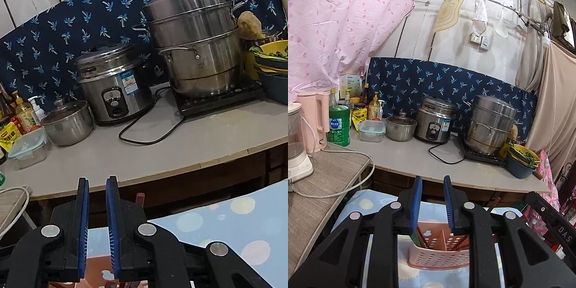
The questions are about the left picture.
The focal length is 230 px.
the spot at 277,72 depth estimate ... 0.54m
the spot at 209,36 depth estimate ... 0.58m
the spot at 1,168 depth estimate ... 0.80m
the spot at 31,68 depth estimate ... 1.01m
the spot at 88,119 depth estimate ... 0.82m
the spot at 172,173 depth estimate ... 0.53m
